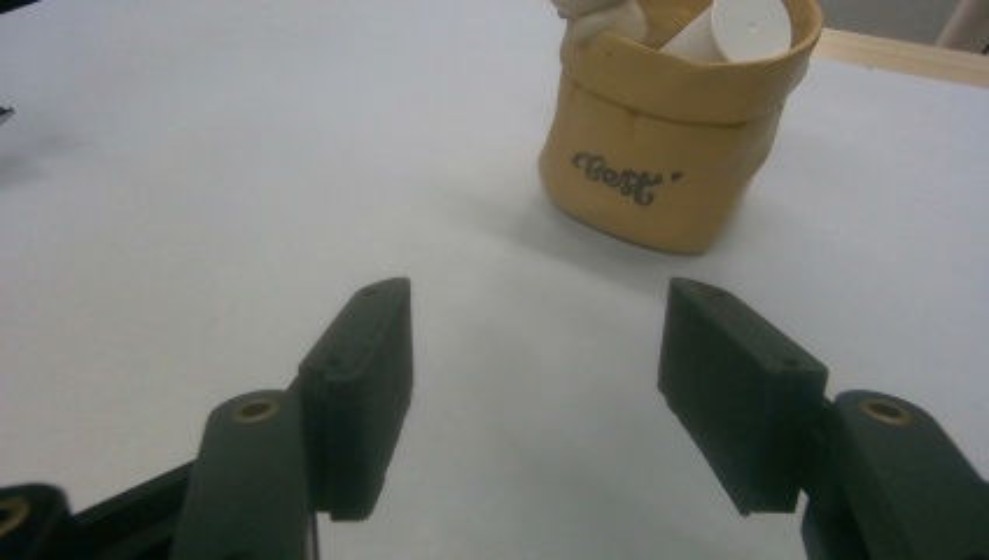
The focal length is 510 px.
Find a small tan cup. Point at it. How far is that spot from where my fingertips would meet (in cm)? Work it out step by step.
Where the fingertips would meet: pixel (534, 310), depth ~ 11.2 cm
Small tan cup: pixel (656, 145), depth ~ 16.2 cm
Ahead = object depth - fingertip depth = 16.2 - 11.2 = 5.0 cm
Right of the fingertips ~ 4.3 cm
Down from the fingertips ~ -5.0 cm
Distance = sqrt(ahead**2 + right**2 + down**2) = sqrt(5.0**2 + 4.3**2 + (-5.0)**2) = 8.3 cm
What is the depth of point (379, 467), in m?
0.076
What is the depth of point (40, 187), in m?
0.248
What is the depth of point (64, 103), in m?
0.305
